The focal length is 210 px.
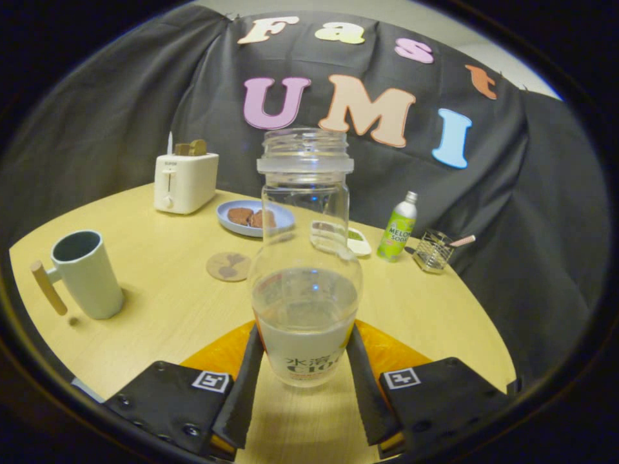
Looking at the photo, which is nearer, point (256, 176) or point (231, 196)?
point (231, 196)

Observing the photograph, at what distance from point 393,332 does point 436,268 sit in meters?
0.291

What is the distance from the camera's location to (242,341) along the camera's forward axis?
10.6 cm

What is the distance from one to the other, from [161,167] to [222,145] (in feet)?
1.571

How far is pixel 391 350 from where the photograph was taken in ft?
0.303

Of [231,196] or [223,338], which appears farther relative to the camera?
[231,196]

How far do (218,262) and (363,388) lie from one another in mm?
314

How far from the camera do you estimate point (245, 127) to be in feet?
2.498

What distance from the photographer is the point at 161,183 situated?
426mm

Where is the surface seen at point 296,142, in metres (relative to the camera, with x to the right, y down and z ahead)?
(-0.005, -0.041, 0.078)

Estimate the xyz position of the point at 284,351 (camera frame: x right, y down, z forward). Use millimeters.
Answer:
(-14, 77, 100)

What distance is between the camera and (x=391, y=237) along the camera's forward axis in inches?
17.80

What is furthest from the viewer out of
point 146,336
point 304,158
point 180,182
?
point 180,182

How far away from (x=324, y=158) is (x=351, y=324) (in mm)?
99

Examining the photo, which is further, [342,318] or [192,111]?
[192,111]

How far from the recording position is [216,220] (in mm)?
494

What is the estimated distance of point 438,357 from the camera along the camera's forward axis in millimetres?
209

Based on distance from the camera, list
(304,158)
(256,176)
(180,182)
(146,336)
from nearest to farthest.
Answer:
1. (304,158)
2. (146,336)
3. (180,182)
4. (256,176)

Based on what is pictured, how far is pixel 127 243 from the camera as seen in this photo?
0.998 feet

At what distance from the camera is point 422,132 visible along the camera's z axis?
63.7 cm

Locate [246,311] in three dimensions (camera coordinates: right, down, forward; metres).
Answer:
(-0.080, 0.115, 0.242)

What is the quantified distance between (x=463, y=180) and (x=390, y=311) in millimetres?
708

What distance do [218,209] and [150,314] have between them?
0.355 metres
